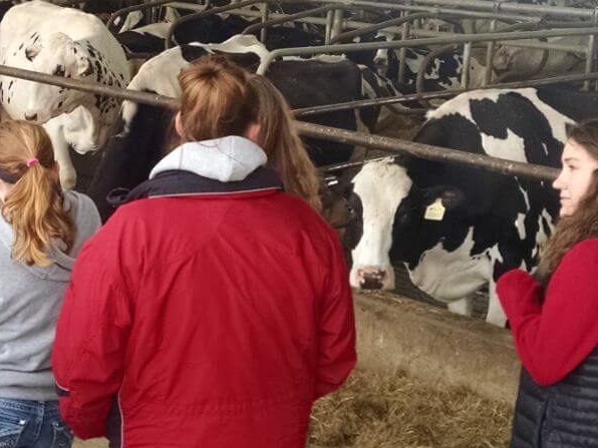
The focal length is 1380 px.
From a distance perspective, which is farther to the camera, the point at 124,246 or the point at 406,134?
the point at 406,134

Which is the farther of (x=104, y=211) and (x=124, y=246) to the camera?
(x=104, y=211)

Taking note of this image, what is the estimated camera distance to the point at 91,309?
2.50m

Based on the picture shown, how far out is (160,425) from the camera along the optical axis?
255 cm

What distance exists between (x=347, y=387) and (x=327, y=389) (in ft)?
8.96

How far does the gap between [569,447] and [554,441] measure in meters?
0.03

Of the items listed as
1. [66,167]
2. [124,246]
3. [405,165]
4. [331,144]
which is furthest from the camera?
[331,144]

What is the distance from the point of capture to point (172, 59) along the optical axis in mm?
7814

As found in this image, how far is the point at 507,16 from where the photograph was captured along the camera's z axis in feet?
33.9

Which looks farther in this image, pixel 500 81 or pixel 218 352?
pixel 500 81

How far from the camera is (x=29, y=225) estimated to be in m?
2.88

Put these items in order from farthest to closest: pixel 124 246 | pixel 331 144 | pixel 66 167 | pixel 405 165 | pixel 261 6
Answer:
pixel 261 6
pixel 331 144
pixel 66 167
pixel 405 165
pixel 124 246

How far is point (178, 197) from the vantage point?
2.54m

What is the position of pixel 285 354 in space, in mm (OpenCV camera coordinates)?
(-27, 245, 2602)

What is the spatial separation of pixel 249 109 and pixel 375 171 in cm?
268

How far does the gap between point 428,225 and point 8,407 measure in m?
2.99

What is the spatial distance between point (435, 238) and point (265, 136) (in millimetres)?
2968

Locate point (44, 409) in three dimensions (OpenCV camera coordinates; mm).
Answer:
(-547, 399, 2934)

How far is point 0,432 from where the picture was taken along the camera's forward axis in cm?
288

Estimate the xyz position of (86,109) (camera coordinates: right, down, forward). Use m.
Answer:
(-1.16, -0.63, 7.51)

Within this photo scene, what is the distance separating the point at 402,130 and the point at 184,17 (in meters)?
2.96

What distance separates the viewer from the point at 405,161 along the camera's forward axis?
226 inches

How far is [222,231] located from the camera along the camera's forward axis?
253cm
